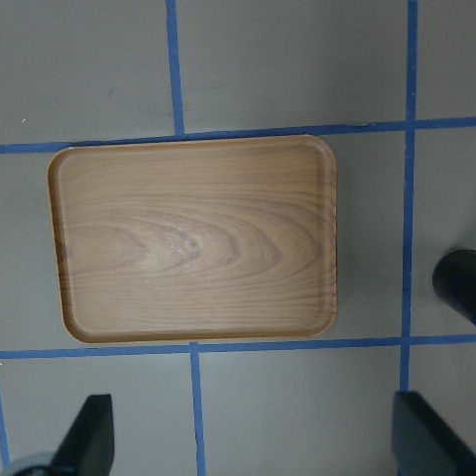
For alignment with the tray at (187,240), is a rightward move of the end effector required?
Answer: no
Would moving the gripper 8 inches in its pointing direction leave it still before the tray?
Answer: yes
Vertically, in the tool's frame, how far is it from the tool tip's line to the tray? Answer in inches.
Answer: 0.6 inches up
